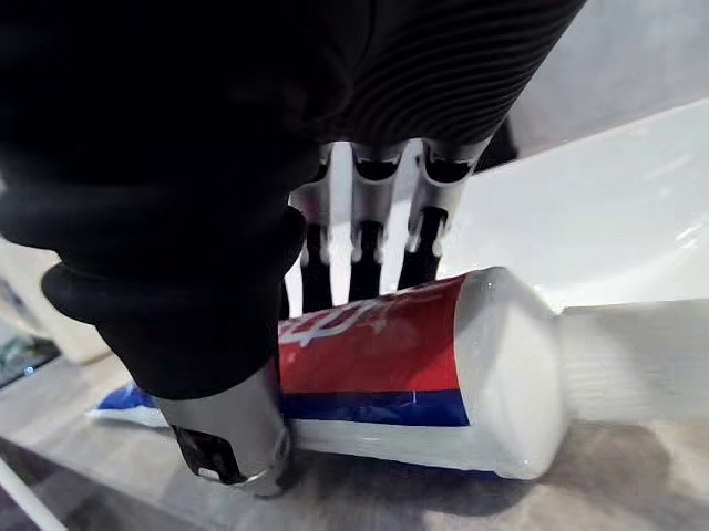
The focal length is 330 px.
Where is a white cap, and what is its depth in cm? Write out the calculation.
Pixel: (636, 358)
Endpoints: (633, 304), (640, 420)
Apparent span = sqrt((640 - 633)**2 + (420 - 304)**2) = 116 px
Actual span ~ 2.1 cm
Distance from the camera = focal length * actual span / apparent span = 330 * 2.1 / 116 = 6.0 cm
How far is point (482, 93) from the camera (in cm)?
7.0
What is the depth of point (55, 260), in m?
0.320
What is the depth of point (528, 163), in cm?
31.3
